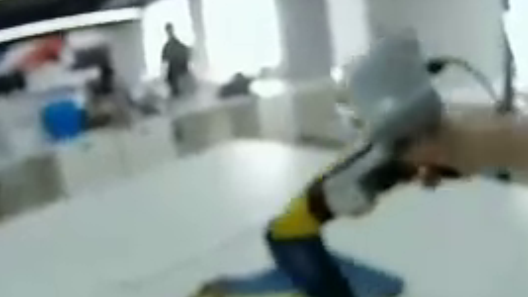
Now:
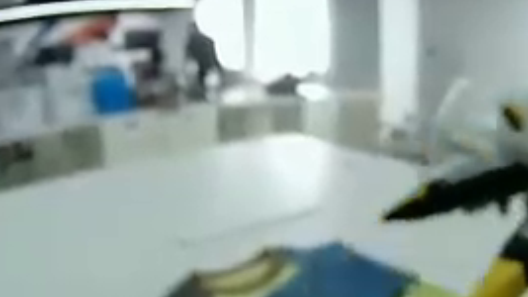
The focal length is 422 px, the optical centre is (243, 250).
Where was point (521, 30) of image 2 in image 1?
[469, 0]
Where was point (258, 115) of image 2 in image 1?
[214, 120]
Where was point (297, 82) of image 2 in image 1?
[249, 80]
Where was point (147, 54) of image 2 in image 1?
[97, 72]
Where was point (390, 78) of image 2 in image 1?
[342, 64]
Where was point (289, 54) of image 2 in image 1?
[240, 52]
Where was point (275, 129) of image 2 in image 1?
[232, 132]
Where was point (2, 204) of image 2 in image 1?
out of view
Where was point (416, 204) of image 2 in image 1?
moved
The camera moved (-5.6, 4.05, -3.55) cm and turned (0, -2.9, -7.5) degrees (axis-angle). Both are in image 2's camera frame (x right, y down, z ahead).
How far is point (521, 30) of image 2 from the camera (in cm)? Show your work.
Match in image 1: (469, 0)
Lens distortion: too large to triangulate
Estimated depth ≈ 367.6 cm
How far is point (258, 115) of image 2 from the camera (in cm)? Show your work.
Match in image 1: (214, 120)
Lens distortion: small
With the camera's turn undone = (214, 120) rotated by (0, 2.9, 7.5) degrees = (253, 119)
Shift in x = 253 − 258 = -5 px, too small to triangulate
Estimated depth ≈ 350.8 cm
